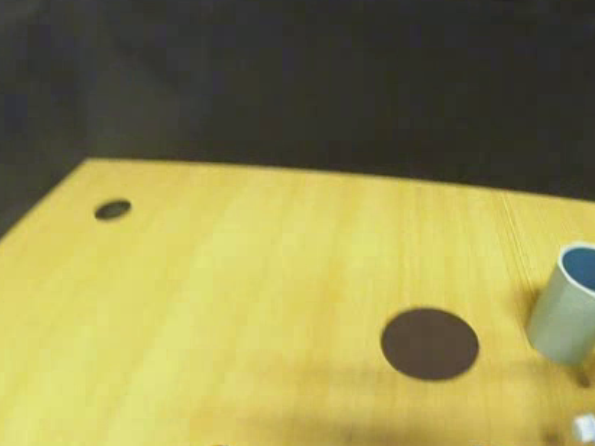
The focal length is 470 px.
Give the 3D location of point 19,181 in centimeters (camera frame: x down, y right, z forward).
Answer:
(-8.1, -44.9, 64.7)

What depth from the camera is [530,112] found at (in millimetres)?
452

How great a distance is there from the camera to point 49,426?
0.28 meters

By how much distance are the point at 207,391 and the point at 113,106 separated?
0.44 metres

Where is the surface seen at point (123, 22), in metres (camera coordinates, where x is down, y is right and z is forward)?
(-0.278, -0.217, 0.490)

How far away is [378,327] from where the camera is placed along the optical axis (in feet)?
1.18

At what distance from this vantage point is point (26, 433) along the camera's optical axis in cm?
26.7

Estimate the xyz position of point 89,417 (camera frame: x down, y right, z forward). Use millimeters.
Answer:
(155, -156, 285)

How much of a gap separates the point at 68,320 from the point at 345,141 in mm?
367

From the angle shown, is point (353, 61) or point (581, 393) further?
point (353, 61)

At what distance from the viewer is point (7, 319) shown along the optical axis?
36.9 centimetres

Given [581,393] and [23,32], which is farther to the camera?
[23,32]

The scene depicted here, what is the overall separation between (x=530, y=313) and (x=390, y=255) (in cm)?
14.7

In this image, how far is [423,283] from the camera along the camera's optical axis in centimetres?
40.2

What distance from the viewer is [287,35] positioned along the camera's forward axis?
463mm

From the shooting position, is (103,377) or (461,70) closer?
(103,377)

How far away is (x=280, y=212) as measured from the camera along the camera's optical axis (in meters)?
0.51

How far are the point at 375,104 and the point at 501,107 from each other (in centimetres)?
14.0

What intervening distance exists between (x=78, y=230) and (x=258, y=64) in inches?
11.44

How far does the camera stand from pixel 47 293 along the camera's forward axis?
0.40 m

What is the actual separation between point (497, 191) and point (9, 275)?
0.57 metres
